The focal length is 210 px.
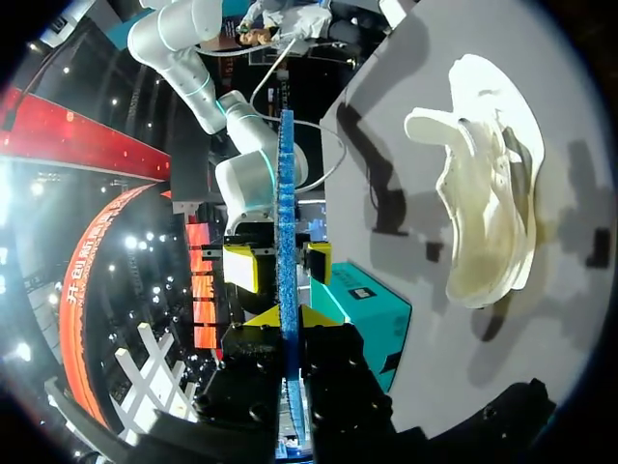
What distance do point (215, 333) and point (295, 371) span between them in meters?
6.67

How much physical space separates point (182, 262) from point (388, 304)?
6.05m

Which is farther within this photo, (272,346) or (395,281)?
(395,281)

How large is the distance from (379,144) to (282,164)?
43.9 centimetres

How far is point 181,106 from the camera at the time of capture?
7.355 feet

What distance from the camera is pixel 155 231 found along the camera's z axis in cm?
429.2

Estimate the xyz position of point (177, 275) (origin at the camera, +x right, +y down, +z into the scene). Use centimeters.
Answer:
(-363.6, 126.6, 504.4)

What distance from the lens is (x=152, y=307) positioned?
12.867 ft

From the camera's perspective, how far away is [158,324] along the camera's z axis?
13.248 feet

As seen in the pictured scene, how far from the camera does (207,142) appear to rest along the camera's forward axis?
2.30 meters

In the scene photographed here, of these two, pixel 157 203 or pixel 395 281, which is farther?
pixel 157 203

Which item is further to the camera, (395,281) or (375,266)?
(375,266)

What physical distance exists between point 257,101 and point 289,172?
275.6 centimetres

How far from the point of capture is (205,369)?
5219 millimetres

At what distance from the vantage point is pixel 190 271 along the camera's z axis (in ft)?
17.17

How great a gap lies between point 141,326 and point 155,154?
3983 mm

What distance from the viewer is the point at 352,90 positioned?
520 mm

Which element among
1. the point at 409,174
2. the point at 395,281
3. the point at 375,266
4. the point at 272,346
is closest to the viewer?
the point at 272,346

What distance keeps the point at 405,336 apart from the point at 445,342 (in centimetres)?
12.6

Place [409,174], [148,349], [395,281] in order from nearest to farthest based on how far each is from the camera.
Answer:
[409,174]
[395,281]
[148,349]

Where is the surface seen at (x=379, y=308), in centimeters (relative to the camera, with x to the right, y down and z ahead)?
(15.7, 15.7, 37.2)

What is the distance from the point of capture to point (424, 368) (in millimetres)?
289

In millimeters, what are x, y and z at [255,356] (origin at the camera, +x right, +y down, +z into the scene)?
(-19, 51, 70)
